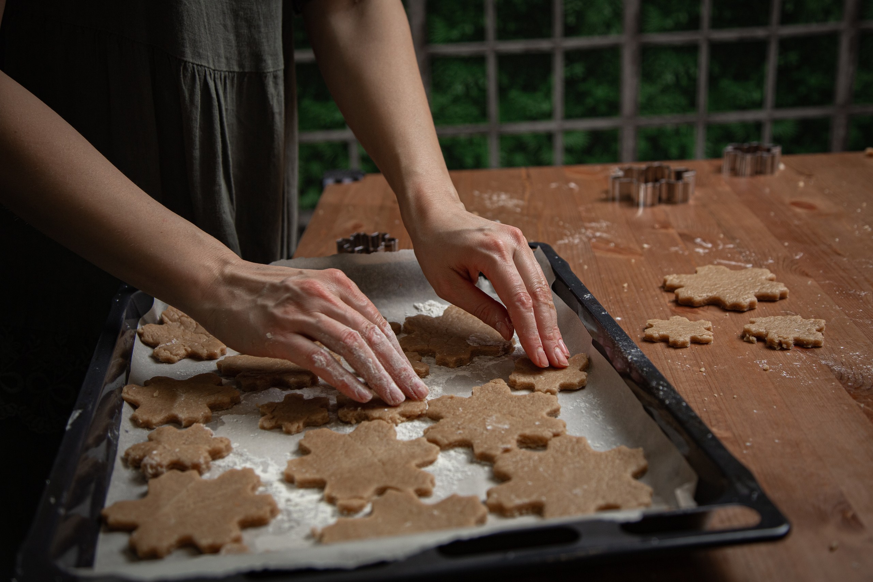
### How far from the camera would you say the raw cookie dough cutout seen at (192, 511) is? A rough figure will do.
about 57 centimeters

### Is it the point at (432, 406) or the metal cookie cutter seen at (651, 184) that's closer to the camera?
the point at (432, 406)

### Can you estimate how far the point at (155, 81) is from the metal cookie cutter seen at (651, 184)? A rough figure will do.
about 53 centimeters

### Does the point at (253, 126) sit beyond the 200 centimeters mark from the camera?
no

### I want to know how far the raw cookie dough cutout seen at (192, 511) is from the point at (253, 126). A rough figure will do.
about 42 centimeters

